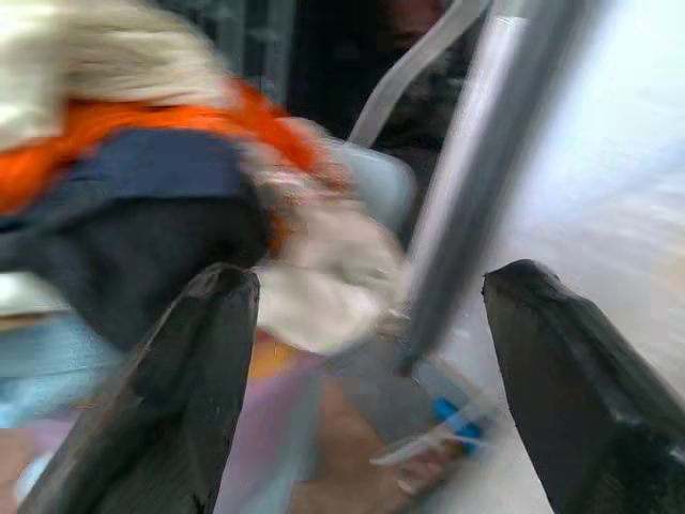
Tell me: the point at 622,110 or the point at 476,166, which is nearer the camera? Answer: the point at 622,110
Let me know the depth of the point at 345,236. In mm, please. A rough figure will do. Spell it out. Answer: three hundred forty-four millimetres
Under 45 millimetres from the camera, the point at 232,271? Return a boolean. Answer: false
